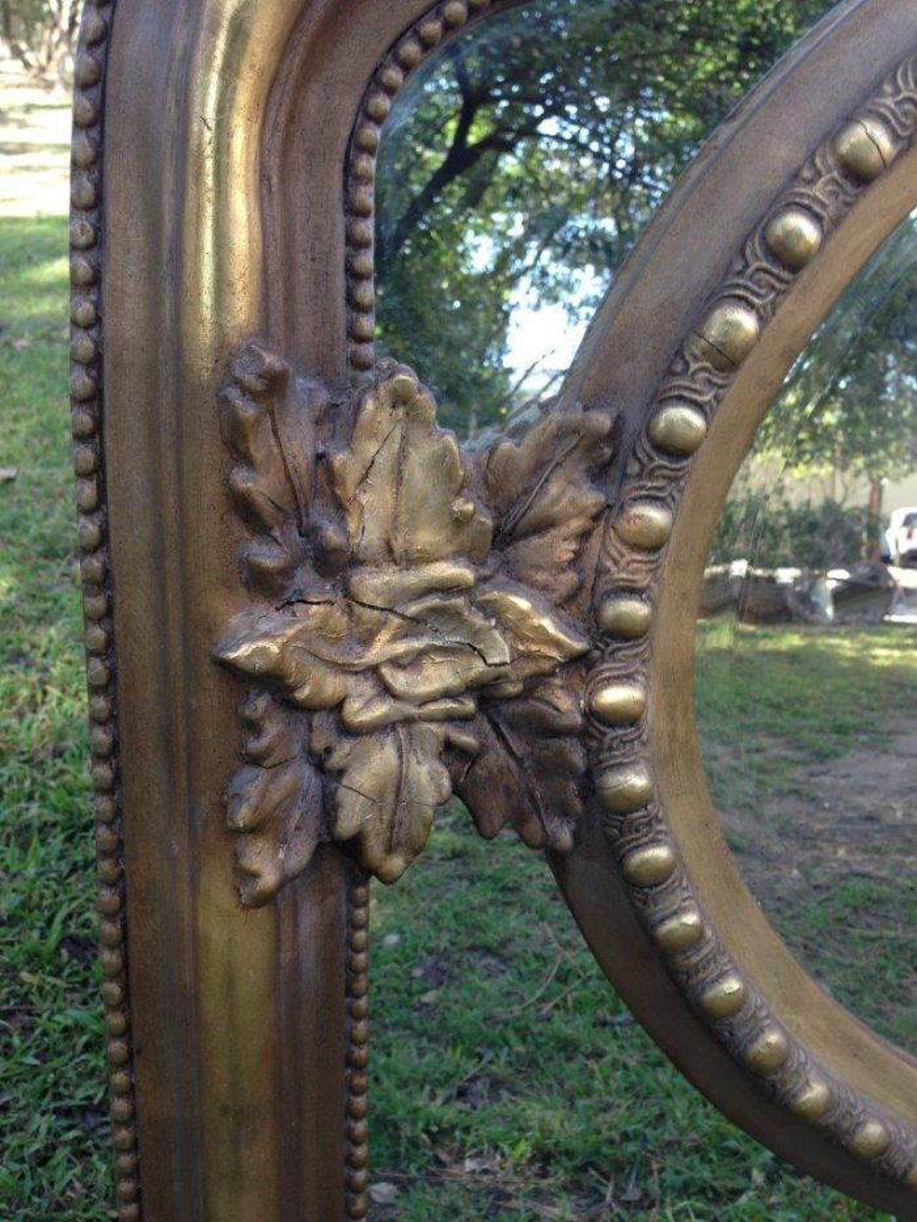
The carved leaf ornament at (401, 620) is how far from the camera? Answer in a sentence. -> From the viewpoint of this photo, the carved leaf ornament at (401, 620) is 65.9 centimetres away.
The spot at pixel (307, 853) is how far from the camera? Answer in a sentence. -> From the viewpoint of this photo, the spot at pixel (307, 853) is 66.6 centimetres away.
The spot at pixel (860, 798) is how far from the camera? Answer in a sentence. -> From the viewpoint of this photo, the spot at pixel (860, 798) is 80.4 centimetres away.
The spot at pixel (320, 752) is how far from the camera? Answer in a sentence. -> From the viewpoint of this photo, the spot at pixel (320, 752) is 66.1 centimetres away.
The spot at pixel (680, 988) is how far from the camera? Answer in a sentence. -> From the viewpoint of this photo, the spot at pixel (680, 988) is 71.6 centimetres away.
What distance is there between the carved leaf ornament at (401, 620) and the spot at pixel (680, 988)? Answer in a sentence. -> The segment joining the carved leaf ornament at (401, 620) and the spot at pixel (680, 988) has a length of 16.6 centimetres.
